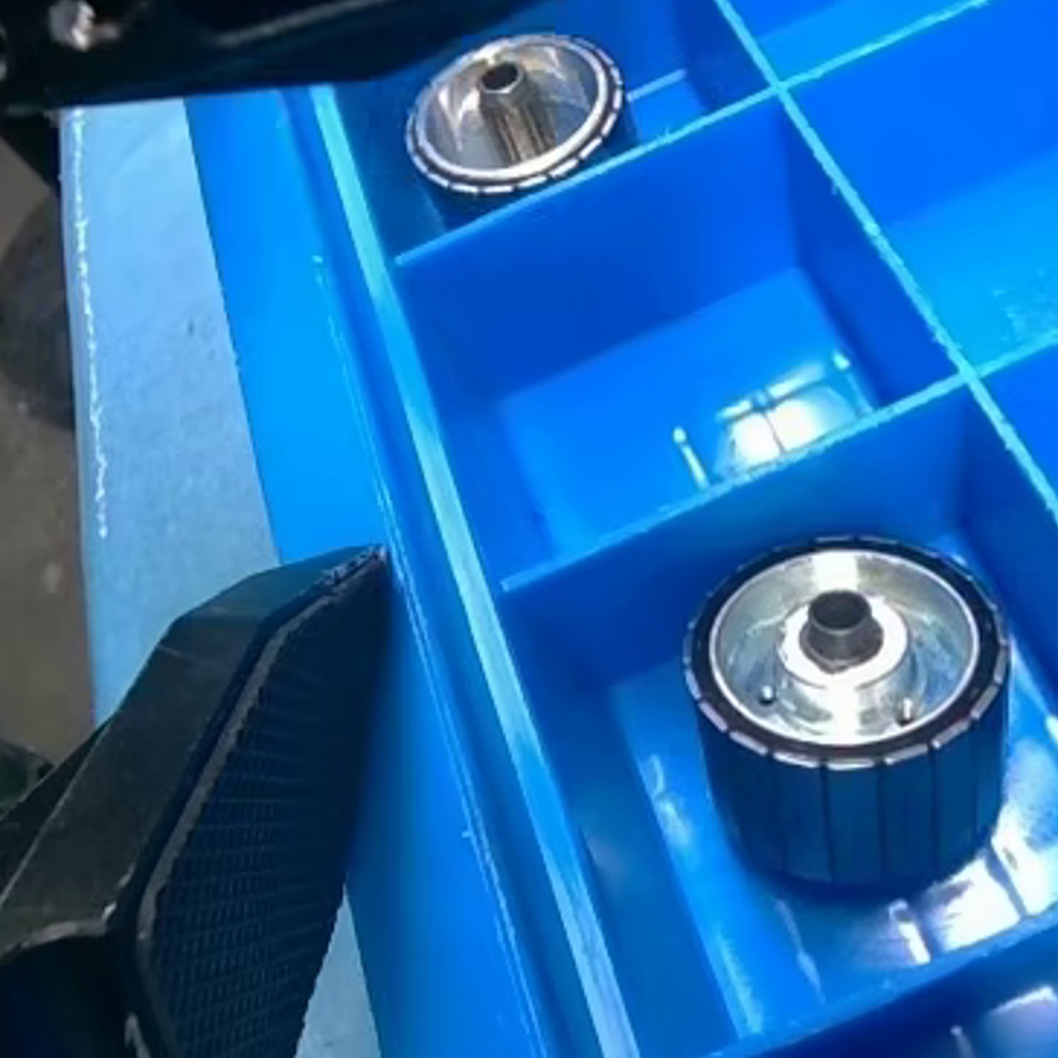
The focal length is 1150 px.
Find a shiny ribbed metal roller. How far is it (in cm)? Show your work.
Position in the image: (853, 655)
Edges: (847, 539), (847, 885)
Size in pixels = 885 - 539 = 346 px
True size ≈ 3.4 cm
Depth = focal length * true size / size in pixels = 1150 * 3.4 / 346 = 11.3 cm
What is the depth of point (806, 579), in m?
0.116
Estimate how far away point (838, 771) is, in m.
0.104
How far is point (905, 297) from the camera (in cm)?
12.8
